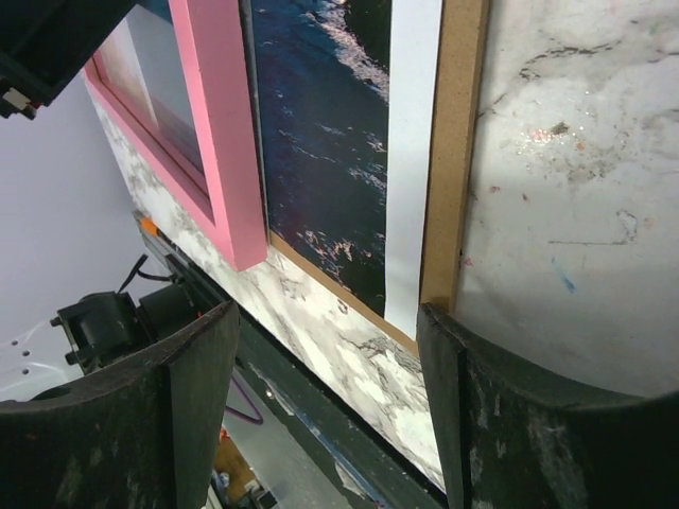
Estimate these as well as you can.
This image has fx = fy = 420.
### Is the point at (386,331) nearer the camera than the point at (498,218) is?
No.

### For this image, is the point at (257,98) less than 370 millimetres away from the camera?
Yes.

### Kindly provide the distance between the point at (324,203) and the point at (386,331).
62 millimetres.

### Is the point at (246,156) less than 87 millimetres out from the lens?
No.

